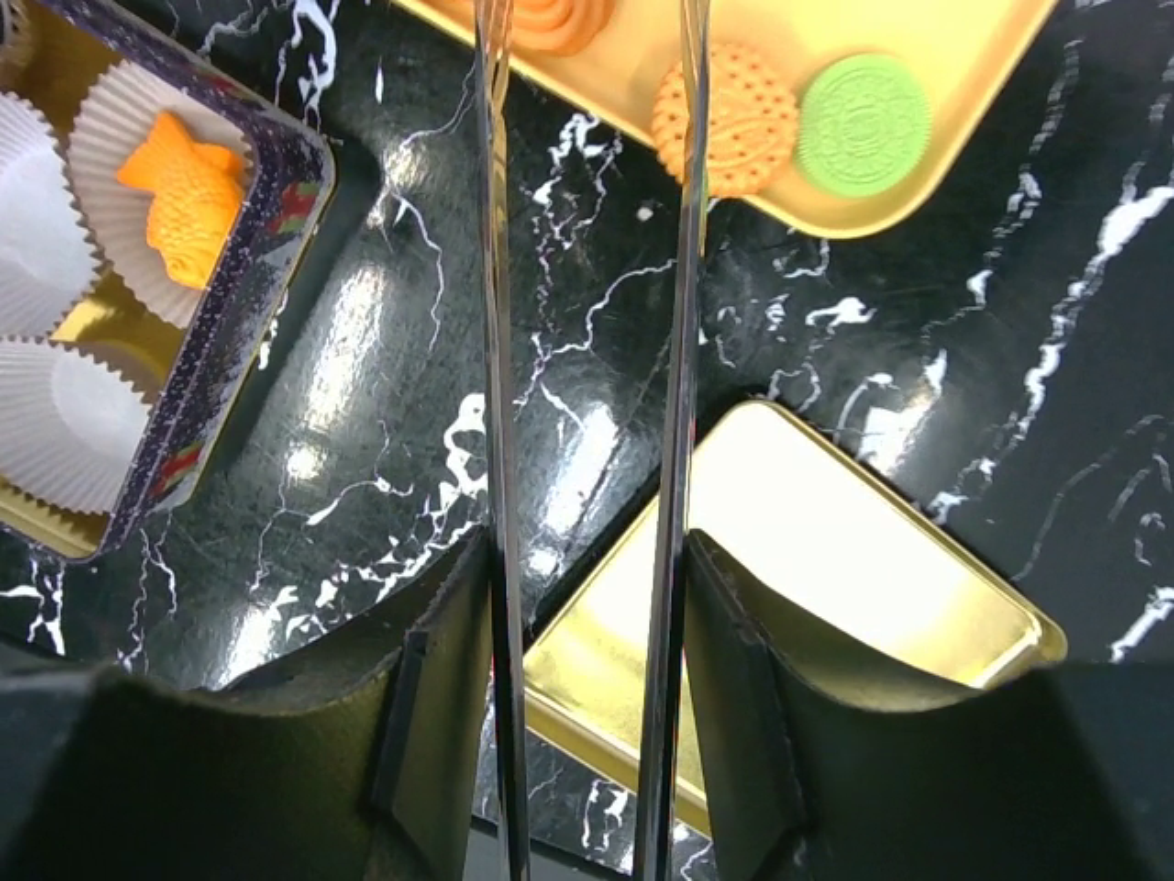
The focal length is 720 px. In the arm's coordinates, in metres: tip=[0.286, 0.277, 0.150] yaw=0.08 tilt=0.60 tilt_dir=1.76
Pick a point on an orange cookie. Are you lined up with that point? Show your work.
Orange cookie: at (753, 101)
Where the gripper would land, going straight down: (614, 402)
Error right in the image ≈ 0.044 m
Error up in the image ≈ 0.103 m
Image right, in the arm's axes = (cos(yaw), sin(yaw)) = (cos(0.08), sin(0.08)) = (0.997, 0.080)
Image up, in the arm's axes = (-sin(yaw), cos(yaw)) = (-0.080, 0.997)
Move = error right × image right + error up × image up = 0.044 × (0.997, 0.080) + 0.103 × (-0.080, 0.997) = (0.036, 0.106) m
Target = tip + move = (0.286, 0.277) + (0.036, 0.106) = (0.322, 0.383) m
Length of the move = √(0.036² + 0.106²) = 0.112 m
Lined up (within 0.02 m)? 0.112 ≥ 0.02, so no
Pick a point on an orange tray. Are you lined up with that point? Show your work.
Orange tray: at (960, 46)
Where the gripper would land, going straight down: (614, 402)
Error right in the image ≈ 0.113 m
Error up in the image ≈ 0.121 m
Image right, in the arm's axes = (cos(yaw), sin(yaw)) = (cos(0.08), sin(0.08)) = (0.997, 0.080)
Image up, in the arm's axes = (-sin(yaw), cos(yaw)) = (-0.080, 0.997)
Move = error right × image right + error up × image up = 0.113 × (0.997, 0.080) + 0.121 × (-0.080, 0.997) = (0.103, 0.130) m
Target = tip + move = (0.286, 0.277) + (0.103, 0.130) = (0.389, 0.407) m
Length of the move = √(0.103² + 0.130²) = 0.166 m
Lined up (within 0.02 m)? 0.166 ≥ 0.02, so no
